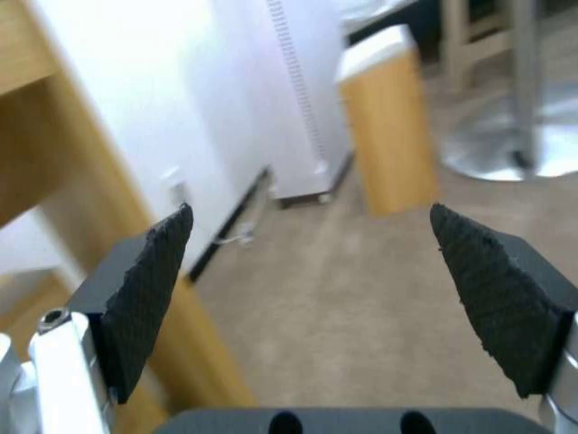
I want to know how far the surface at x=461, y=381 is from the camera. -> 0.567 m
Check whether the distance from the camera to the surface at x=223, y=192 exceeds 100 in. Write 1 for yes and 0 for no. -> 0
